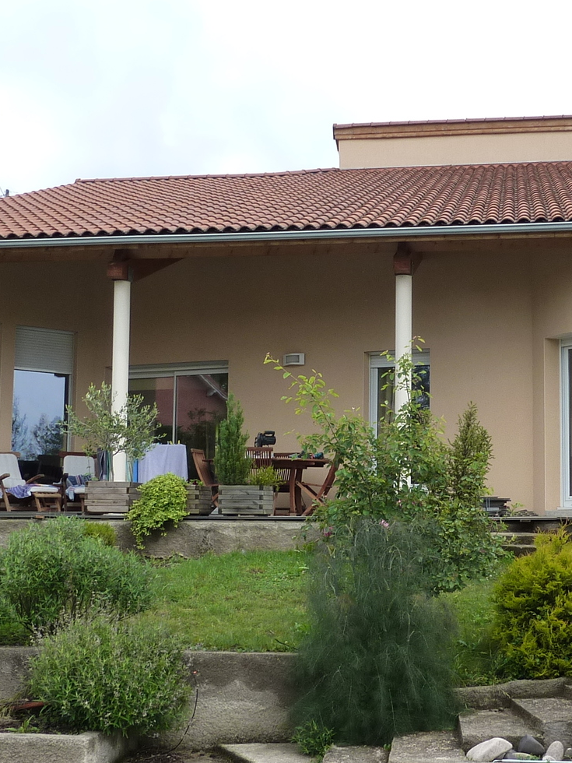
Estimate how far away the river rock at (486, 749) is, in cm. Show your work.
Opposite edges: (466, 757), (511, 743)
Actual size ~ 26.1 cm
Size in pixels = sqrt((511 - 466)**2 + (757 - 743)**2) = 47 px
Focal length ~ 910 px
Depth = focal length * actual size / size in pixels = 910 * 26.1 / 47 = 505.3 cm
